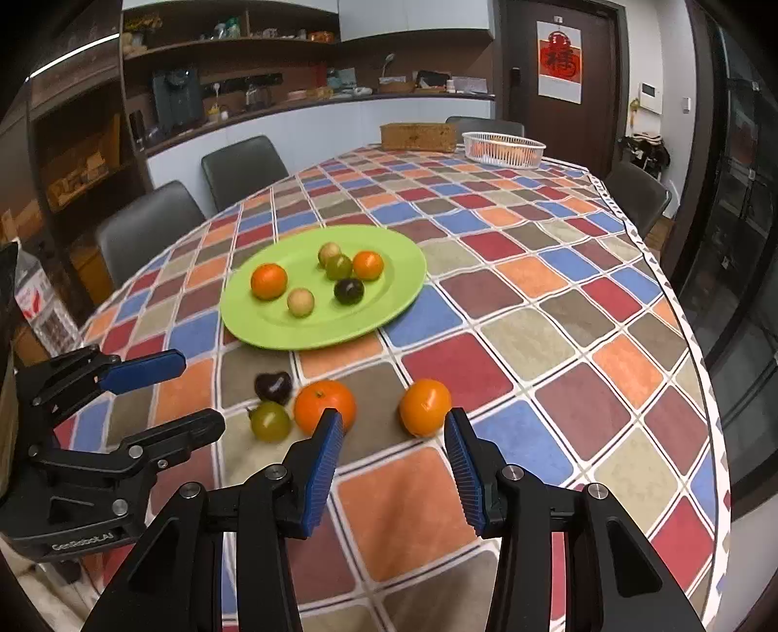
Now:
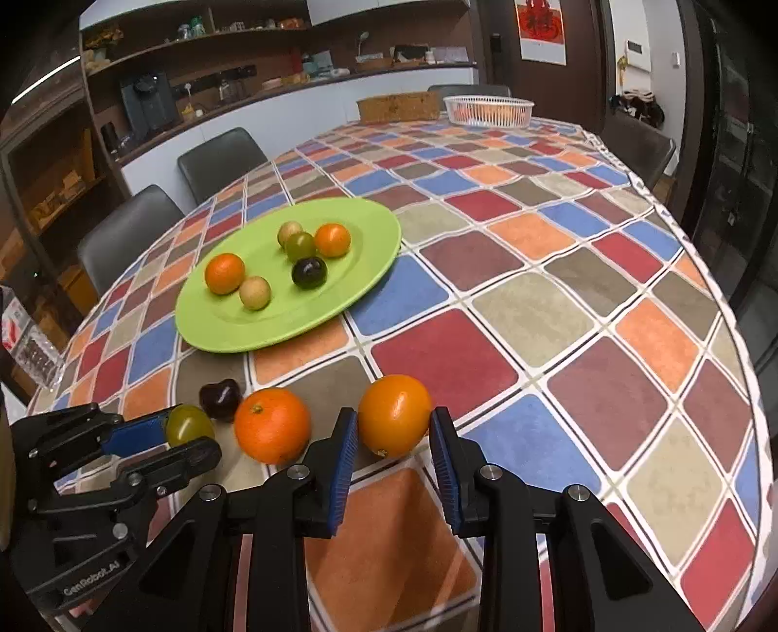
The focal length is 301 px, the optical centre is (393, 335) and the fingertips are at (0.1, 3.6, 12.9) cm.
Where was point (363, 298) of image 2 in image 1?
[395, 318]
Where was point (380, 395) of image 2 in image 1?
[419, 388]
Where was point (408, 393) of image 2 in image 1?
[438, 387]
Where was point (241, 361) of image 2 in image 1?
[287, 358]
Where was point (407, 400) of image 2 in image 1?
[437, 392]
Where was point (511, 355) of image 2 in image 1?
[508, 371]
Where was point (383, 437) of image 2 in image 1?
[420, 421]
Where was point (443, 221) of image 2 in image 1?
[459, 258]
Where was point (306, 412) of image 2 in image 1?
[353, 400]
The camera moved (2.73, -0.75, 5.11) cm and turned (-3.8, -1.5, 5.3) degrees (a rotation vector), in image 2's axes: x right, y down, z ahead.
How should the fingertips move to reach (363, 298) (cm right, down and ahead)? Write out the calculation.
In image 1: (395, 318)
Lens distortion: small
With the camera's turn undone = (395, 318) rotated by (3.8, 1.5, -5.3) degrees = (400, 297)
Disparity in x = 400 - 363 = 37 px
Pixels from centre = 400 - 393 = 7 px
Depth = (focal length * move right - pixels from centre * move ahead) / disparity = (301 * 2.73 - 7 * 5.11) / 37 = (821.73 - 35.77) / 37 = 785.96 / 37 = 21.2 cm
Right of the camera = (x - centre x) * depth / focal length = (363 - 393) * 21.2 / 301 = -2.1 cm
Down from the camera = (y - centre y) * depth / focal length = (298 - 335) * 21.2 / 301 = -2.6 cm
From the fingertips = (right, down, depth) - fingertips = (-2.1, -2.6, 21.2) - (0.1, 3.6, 12.9) = (-2.2, -6.2, 8.3) cm
If I closed now, would that point be between the fingertips? no
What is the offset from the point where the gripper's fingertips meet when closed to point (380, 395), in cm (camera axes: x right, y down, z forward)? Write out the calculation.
In image 1: (419, 388)
Lens distortion: small
With the camera's turn undone = (419, 388) rotated by (3.8, 1.5, -5.3) degrees = (431, 365)
Disparity in x = 431 - 380 = 51 px
Pixels from centre = 431 - 393 = 38 px
Depth = (focal length * move right - pixels from centre * move ahead) / disparity = (301 * 2.73 - 38 * 5.11) / 51 = (821.73 - 194.18) / 51 = 627.55 / 51 = 12.3 cm
Right of the camera = (x - centre x) * depth / focal length = (380 - 393) * 12.3 / 301 = -0.5 cm
Down from the camera = (y - centre y) * depth / focal length = (395 - 335) * 12.3 / 301 = 2.5 cm
From the fingertips = (right, down, depth) - fingertips = (-0.5, 2.5, 12.3) - (0.1, 3.6, 12.9) = (-0.6, -1.1, -0.6) cm
If I closed now, would that point be between the fingertips? maybe
